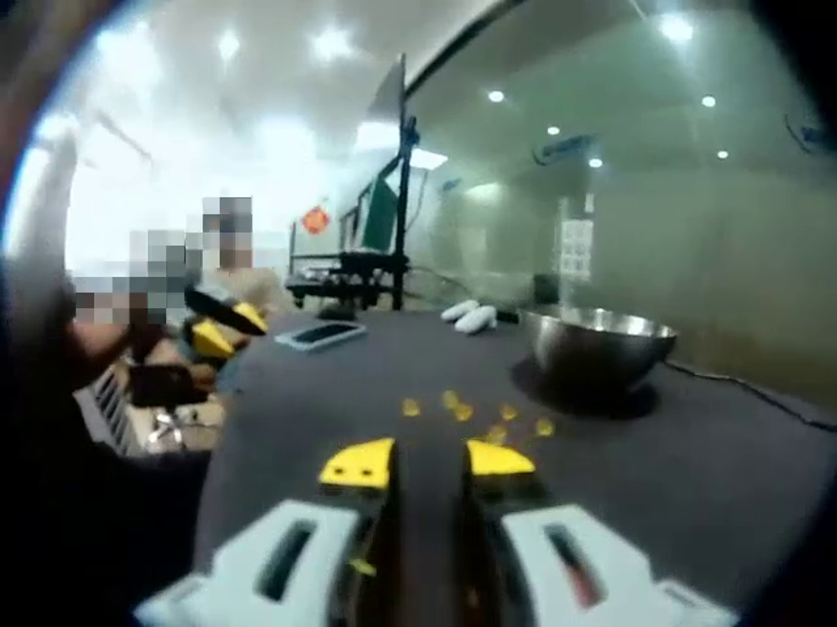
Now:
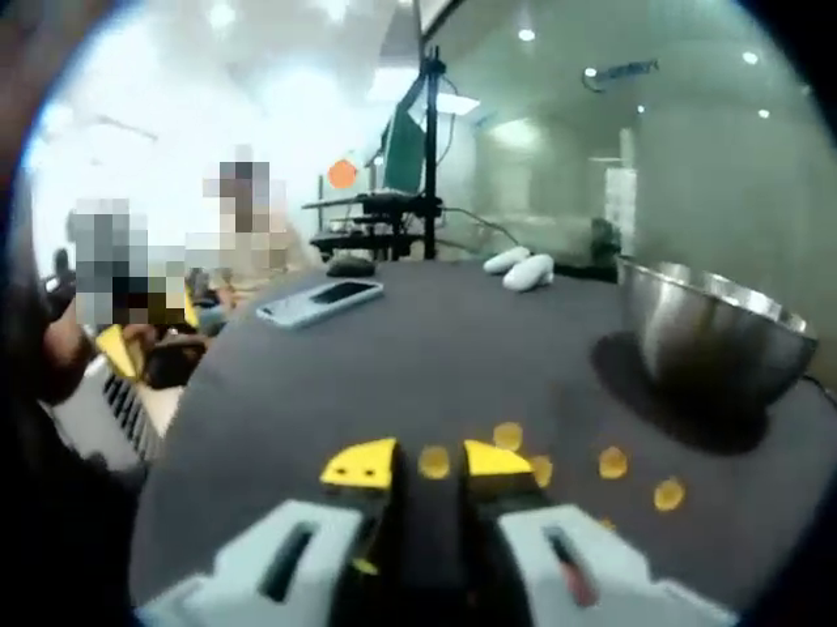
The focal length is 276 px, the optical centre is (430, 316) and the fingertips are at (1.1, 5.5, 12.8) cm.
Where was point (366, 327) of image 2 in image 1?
[352, 359]
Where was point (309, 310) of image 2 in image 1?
[307, 343]
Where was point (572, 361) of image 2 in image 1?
[500, 379]
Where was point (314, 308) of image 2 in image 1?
[311, 342]
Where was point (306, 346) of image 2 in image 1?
[307, 372]
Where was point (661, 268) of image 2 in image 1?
[548, 310]
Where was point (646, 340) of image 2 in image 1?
[538, 358]
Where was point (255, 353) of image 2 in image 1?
[267, 375]
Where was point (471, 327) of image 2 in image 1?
[428, 356]
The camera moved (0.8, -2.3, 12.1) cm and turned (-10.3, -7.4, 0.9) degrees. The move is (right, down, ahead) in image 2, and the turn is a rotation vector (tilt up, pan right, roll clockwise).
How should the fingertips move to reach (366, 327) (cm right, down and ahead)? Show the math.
Same point in image 1: (352, 359)
Lens distortion: too large to triangulate
Estimated depth ≈ 26.8 cm
Right of the camera = (x − centre x) × depth ÷ focal length = (366 − 430) × 26.8 ÷ 276 = -6.2 cm
Down from the camera = (y − centre y) × depth ÷ focal length = (327 − 316) × 26.8 ÷ 276 = 1.1 cm
From the fingertips = (right, down, depth) − fingertips = (-6.2, 1.1, 26.8) − (1.1, 5.5, 12.8) = (-7.3, -4.4, 14.0) cm
Between the fingers? no
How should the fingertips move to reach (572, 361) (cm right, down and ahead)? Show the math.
Same point in image 1: (500, 379)
Lens distortion: too large to triangulate
Estimated depth ≈ 20.8 cm
Right of the camera ≈ 11.9 cm
Down from the camera ≈ 3.7 cm
From the fingertips = (right, down, depth) − fingertips = (11.9, 3.7, 20.8) − (1.1, 5.5, 12.8) = (10.8, -1.8, 8.0) cm
Between the fingers? no
